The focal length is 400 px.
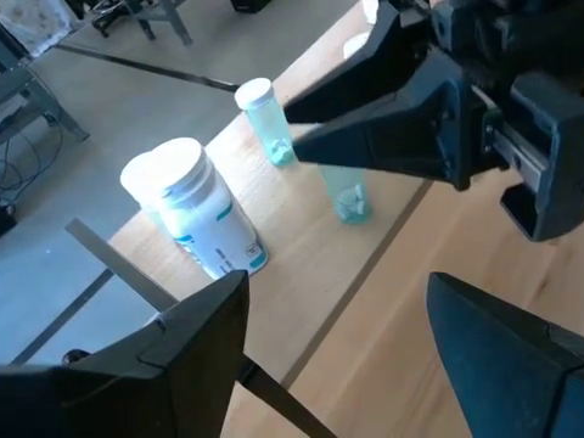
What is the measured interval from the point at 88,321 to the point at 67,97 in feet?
7.36

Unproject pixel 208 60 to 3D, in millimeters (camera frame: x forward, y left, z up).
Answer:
(2760, 573, 1099)

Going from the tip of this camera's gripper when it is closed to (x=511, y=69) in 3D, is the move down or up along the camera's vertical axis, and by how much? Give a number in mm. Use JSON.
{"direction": "up", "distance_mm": 78}

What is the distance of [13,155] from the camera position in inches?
112.66

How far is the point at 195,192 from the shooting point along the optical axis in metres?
0.20

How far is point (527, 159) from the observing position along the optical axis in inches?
5.35

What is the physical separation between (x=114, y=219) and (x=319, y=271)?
2.01 m

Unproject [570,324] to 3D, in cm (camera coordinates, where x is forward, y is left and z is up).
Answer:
(29.6, -21.9, -8.3)

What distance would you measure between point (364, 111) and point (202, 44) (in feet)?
10.34

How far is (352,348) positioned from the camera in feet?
1.14

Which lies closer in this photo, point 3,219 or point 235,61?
point 3,219

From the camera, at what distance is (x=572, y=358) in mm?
59

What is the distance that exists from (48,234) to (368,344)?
7.434 feet

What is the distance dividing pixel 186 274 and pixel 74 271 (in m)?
1.90

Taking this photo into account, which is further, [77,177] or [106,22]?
[106,22]

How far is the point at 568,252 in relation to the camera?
13.03 inches

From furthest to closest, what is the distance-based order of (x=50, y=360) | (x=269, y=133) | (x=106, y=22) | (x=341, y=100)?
(x=106, y=22)
(x=50, y=360)
(x=269, y=133)
(x=341, y=100)

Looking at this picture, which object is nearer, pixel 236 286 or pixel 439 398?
pixel 236 286

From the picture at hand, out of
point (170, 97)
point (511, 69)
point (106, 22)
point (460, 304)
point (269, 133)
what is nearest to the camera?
point (460, 304)

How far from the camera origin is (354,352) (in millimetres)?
345

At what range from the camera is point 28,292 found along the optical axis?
1909 mm

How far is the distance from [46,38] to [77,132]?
64.40 inches

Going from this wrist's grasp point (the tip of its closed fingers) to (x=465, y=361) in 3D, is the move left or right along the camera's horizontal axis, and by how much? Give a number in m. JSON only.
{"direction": "right", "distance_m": 0.023}

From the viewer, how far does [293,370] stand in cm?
20.1

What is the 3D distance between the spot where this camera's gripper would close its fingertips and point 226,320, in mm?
39

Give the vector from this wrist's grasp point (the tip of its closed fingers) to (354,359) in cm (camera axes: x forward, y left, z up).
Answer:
(23.1, -4.0, -10.3)

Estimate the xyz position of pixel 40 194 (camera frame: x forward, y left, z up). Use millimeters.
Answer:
(2430, 1509, 150)
